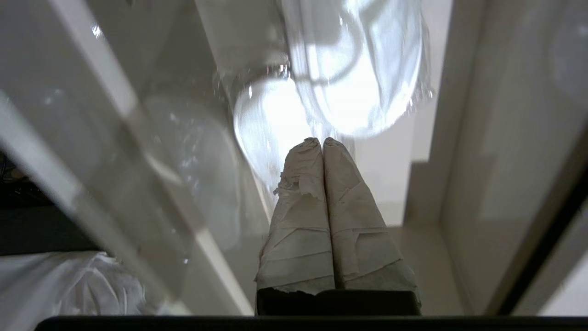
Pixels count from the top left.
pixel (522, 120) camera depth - 24.6 cm
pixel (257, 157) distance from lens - 34.1 cm
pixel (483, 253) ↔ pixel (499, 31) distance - 23.1 cm
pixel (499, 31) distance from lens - 25.9 cm
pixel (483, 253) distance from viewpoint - 33.0 cm
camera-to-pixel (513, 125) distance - 25.7 cm
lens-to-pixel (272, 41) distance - 28.2 cm
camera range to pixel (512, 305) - 28.2 cm
